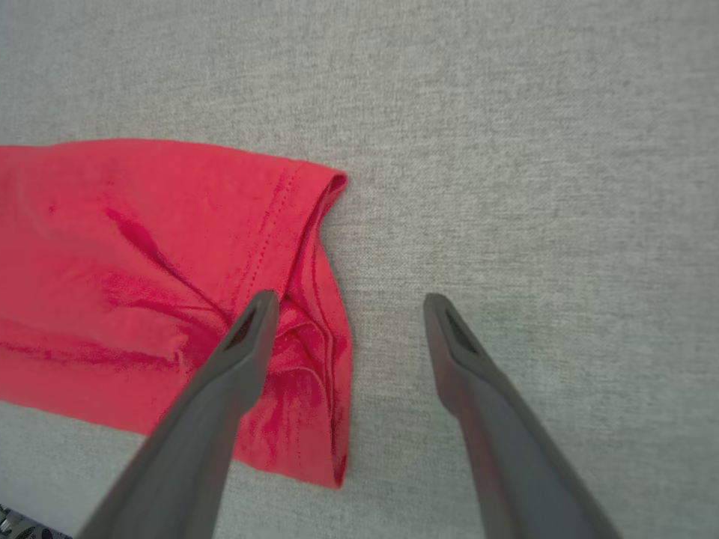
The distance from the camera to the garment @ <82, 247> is 0.157 meters.
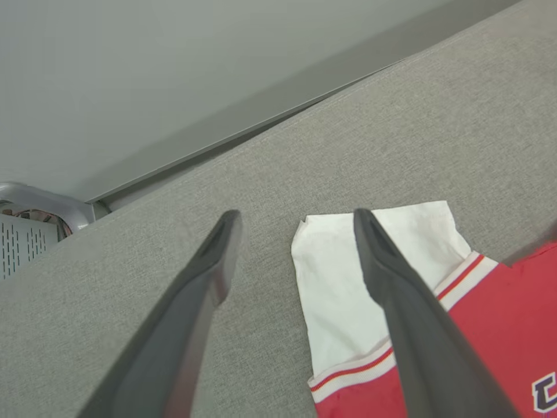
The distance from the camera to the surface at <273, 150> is 0.277 meters.
